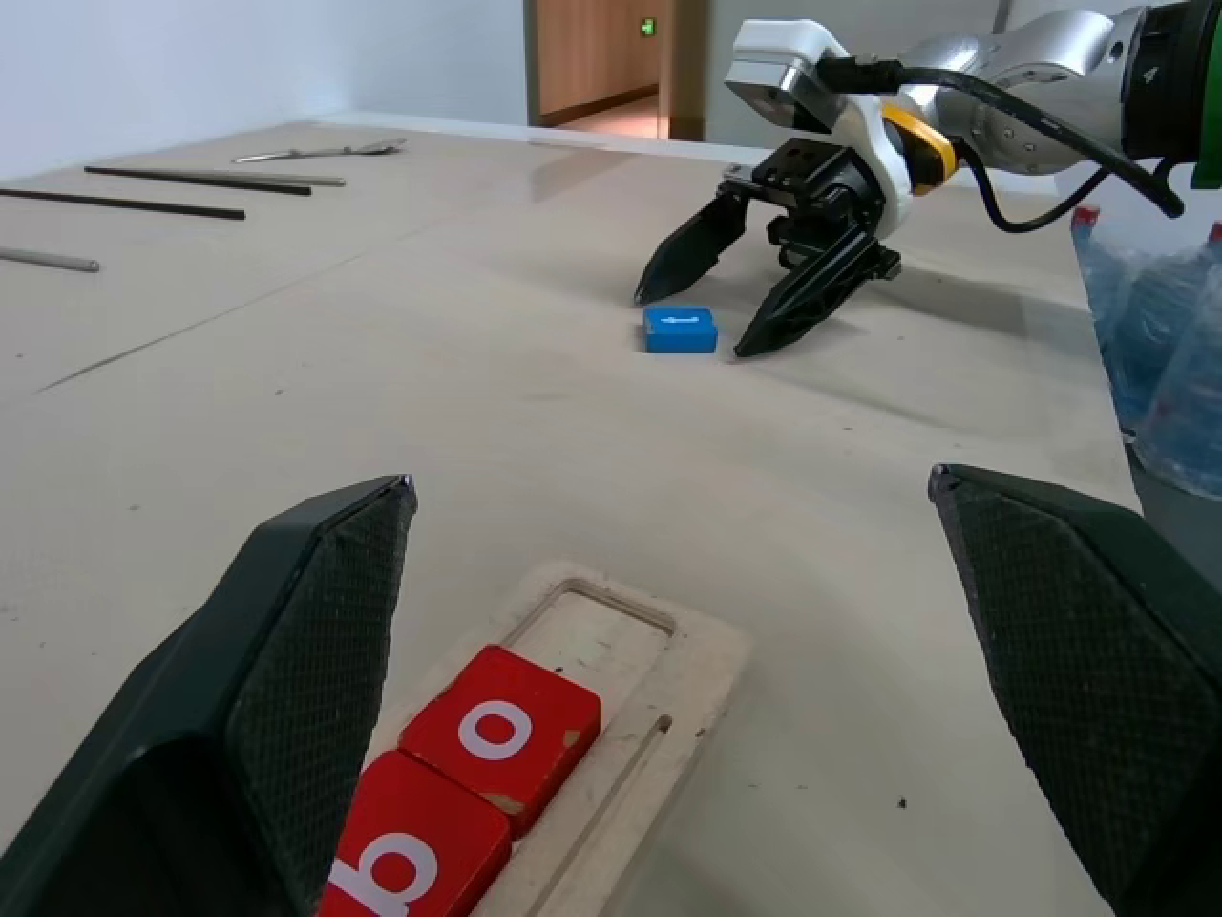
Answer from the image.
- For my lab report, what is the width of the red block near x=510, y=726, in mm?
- 31 mm
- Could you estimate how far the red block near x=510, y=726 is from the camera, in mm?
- 152 mm
